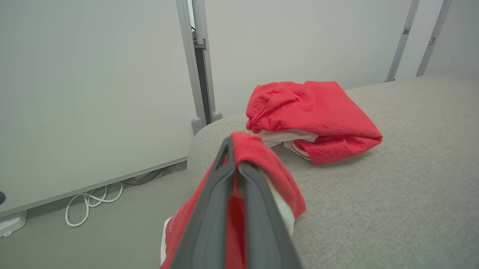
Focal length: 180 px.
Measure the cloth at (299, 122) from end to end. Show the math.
Real size ≈ 17.3 cm
Endpoints: (247, 122), (372, 122)
Size in the image = 372 − 247 = 125 px
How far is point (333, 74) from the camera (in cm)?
86.2
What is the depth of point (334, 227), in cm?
18.3
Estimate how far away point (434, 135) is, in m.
0.290
